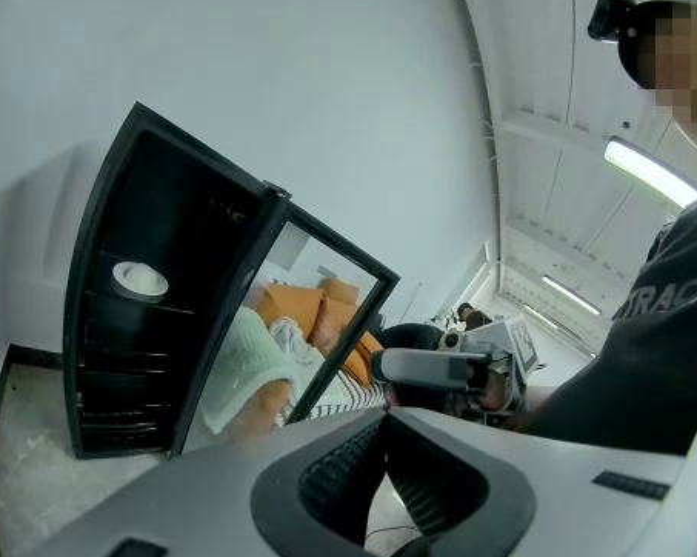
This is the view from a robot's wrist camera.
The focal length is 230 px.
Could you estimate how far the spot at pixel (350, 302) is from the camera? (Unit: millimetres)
Looks like 617 mm.
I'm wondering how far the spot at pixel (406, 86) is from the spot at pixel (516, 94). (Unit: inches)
Close to 45.5 in.
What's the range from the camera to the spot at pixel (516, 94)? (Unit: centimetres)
The spot at pixel (516, 94) sits about 133.9 cm away.
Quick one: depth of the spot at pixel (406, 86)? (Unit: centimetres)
Around 108.2 cm.
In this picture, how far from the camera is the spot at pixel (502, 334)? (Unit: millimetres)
It's about 200 mm away.
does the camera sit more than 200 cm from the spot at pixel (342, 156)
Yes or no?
No
